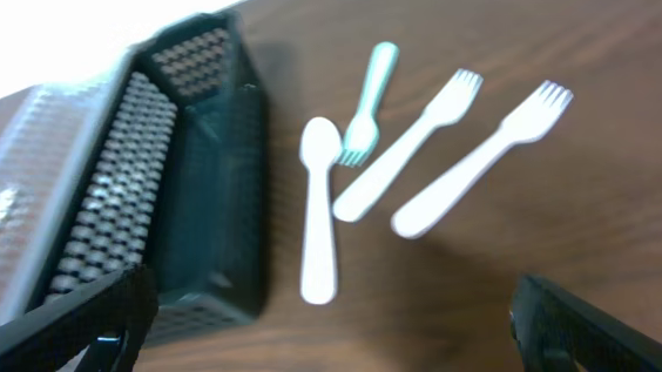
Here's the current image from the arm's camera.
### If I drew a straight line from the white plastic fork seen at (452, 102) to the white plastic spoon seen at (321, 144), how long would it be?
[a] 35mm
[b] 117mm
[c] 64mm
[b] 117mm

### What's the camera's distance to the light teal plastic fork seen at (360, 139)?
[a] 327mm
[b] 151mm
[a] 327mm

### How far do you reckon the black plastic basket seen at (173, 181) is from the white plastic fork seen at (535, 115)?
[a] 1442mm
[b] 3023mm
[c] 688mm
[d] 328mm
[d] 328mm

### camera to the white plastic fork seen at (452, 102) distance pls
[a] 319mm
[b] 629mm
[a] 319mm

